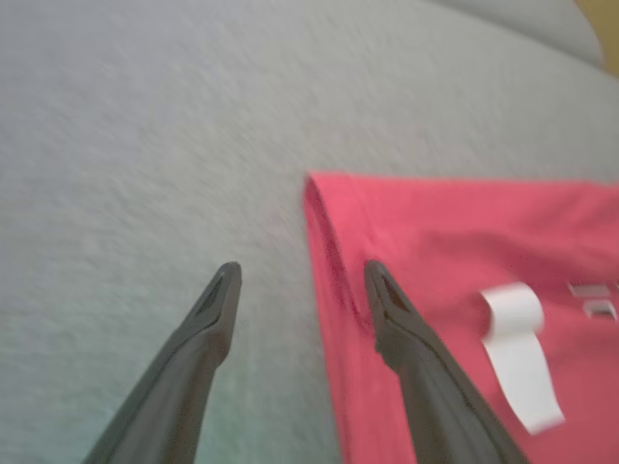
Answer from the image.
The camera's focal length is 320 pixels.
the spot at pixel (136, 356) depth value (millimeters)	100
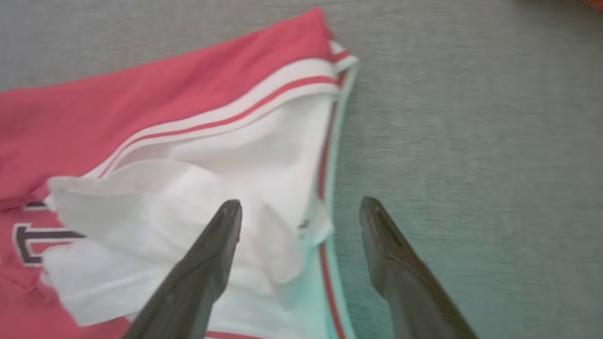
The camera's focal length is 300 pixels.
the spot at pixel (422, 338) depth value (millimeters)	63
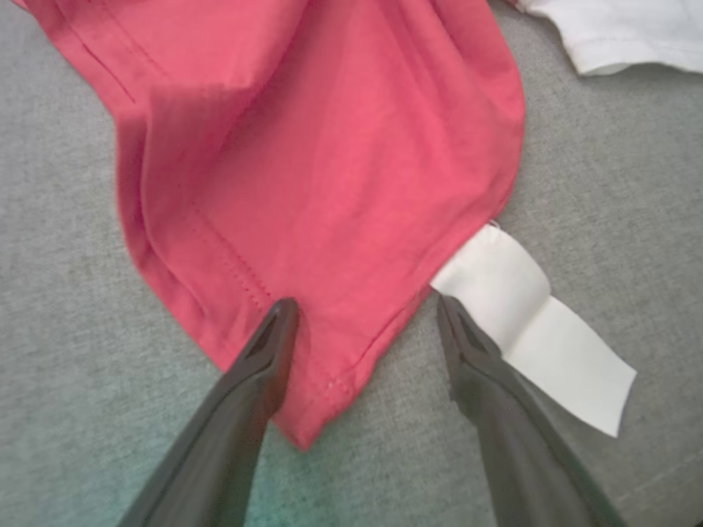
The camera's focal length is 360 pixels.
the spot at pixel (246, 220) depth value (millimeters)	110
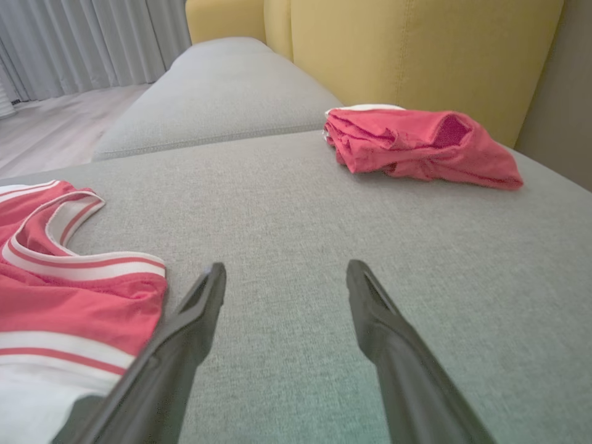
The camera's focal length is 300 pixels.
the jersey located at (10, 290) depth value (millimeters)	156
